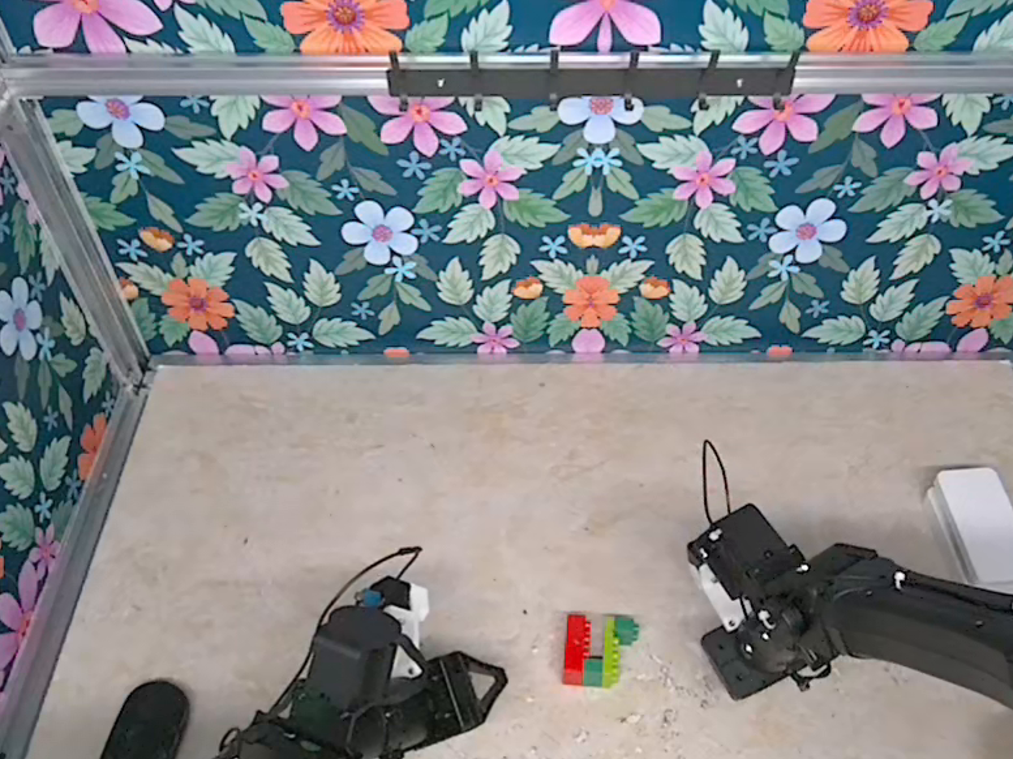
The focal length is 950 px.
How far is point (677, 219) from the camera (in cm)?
111.2
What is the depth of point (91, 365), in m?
1.188
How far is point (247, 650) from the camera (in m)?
0.966
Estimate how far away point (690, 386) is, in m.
1.205
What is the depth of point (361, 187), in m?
1.072
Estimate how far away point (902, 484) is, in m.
1.101
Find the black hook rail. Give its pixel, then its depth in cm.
(402, 82), 93.1 cm
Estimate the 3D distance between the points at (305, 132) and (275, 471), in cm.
38.3
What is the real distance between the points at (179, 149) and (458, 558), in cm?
53.4
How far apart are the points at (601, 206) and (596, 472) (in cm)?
30.6
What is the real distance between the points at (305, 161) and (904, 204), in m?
0.674
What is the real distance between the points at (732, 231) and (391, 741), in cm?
69.4
